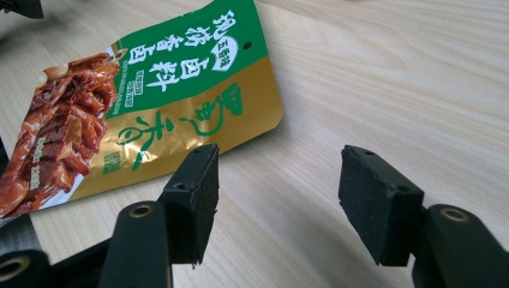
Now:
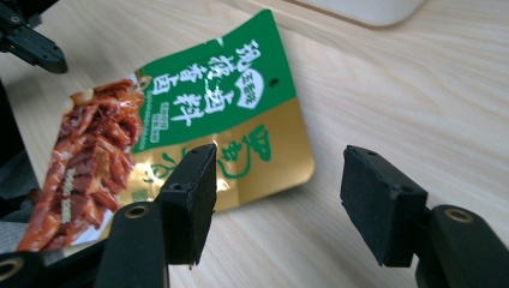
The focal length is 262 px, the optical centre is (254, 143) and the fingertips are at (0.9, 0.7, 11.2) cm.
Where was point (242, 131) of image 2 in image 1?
[215, 92]
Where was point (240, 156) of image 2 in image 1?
[213, 114]
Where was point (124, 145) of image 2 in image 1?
[97, 112]
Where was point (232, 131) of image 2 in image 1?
[206, 93]
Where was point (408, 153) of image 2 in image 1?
[375, 104]
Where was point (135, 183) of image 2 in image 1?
[107, 146]
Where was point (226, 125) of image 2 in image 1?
[200, 88]
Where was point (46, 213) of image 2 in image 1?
[14, 181]
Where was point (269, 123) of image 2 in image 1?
[241, 81]
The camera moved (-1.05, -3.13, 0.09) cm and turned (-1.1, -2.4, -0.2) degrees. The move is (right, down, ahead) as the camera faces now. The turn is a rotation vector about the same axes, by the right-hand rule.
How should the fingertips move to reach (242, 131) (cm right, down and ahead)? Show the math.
Match in image 1: (215, 92)
Lens distortion: small
Corrected for the turn = (215, 92) rotated by (1.1, 2.4, 0.2) degrees = (226, 87)
Disparity in y = 87 - 131 = -44 px
Pixels from centre = 87 - 143 = -56 px
Depth = (focal length × move down - pixels from centre × move ahead) / disparity = (262 × (-3.13) - (-56) × 0.09) / (-44) = (-820.06 - (-5.04)) / (-44) = -815.02 / (-44) = 18.5 cm
Right of the camera = (x - centre x) × depth / focal length = (242 - 254) × 18.5 / 262 = -0.8 cm
Down from the camera = (y - centre y) × depth / focal length = (131 - 143) × 18.5 / 262 = -0.8 cm
From the fingertips = (right, down, depth) - fingertips = (-0.8, -0.8, 18.5) - (0.9, 0.7, 11.2) = (-1.7, -1.5, 7.3) cm
Is that point where the fingertips would close? no
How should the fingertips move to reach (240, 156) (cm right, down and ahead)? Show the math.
Match in image 1: (213, 114)
Lens distortion: small
Corrected for the turn = (213, 114) rotated by (1.1, 2.4, 0.2) degrees = (224, 109)
Disparity in y = 109 - 156 = -47 px
Pixels from centre = 109 - 143 = -34 px
Depth = (focal length × move down - pixels from centre × move ahead) / disparity = (262 × (-3.13) - (-34) × 0.09) / (-47) = (-820.06 - (-3.06)) / (-47) = -817 / (-47) = 17.4 cm
Right of the camera = (x - centre x) × depth / focal length = (240 - 254) × 17.4 / 262 = -0.9 cm
Down from the camera = (y - centre y) × depth / focal length = (156 - 143) × 17.4 / 262 = 0.9 cm
From the fingertips = (right, down, depth) - fingertips = (-0.9, 0.9, 17.4) - (0.9, 0.7, 11.2) = (-1.8, 0.2, 6.2) cm
Is that point where the fingertips would close? no
